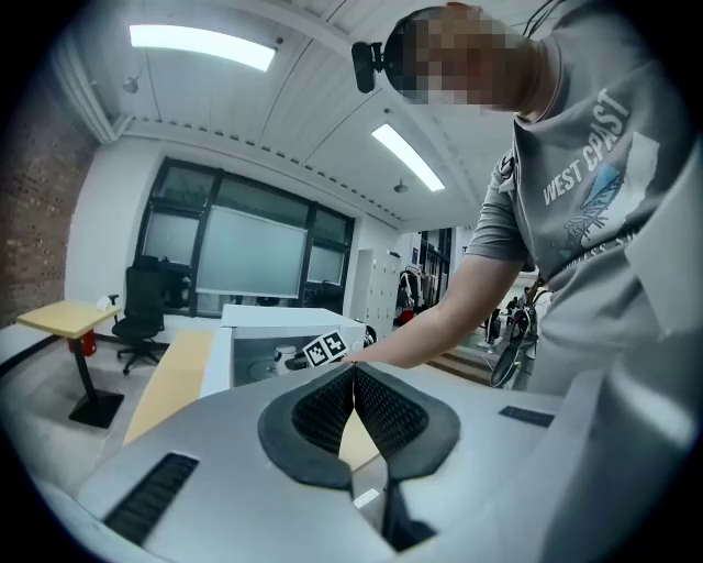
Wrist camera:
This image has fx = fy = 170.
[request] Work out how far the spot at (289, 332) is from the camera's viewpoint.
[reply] 44.1 centimetres
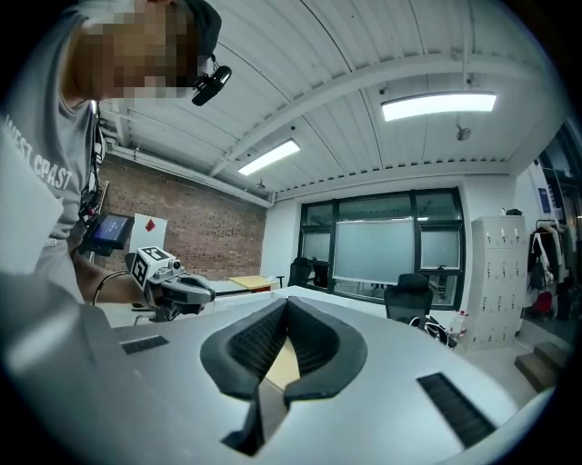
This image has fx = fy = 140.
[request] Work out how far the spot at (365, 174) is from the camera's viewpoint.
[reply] 246.9 centimetres
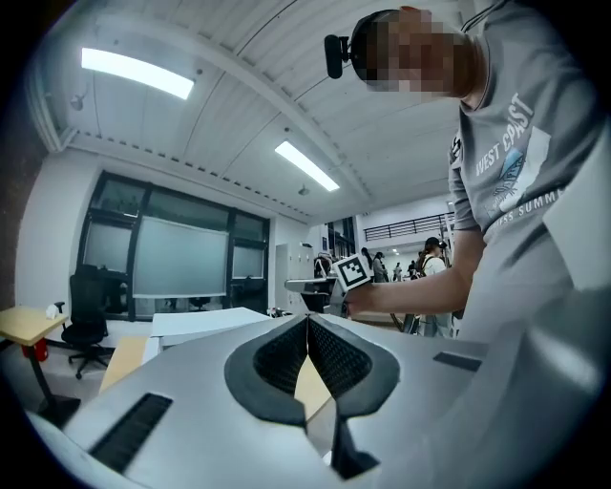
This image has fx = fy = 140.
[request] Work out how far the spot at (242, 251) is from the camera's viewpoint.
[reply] 298.8 centimetres
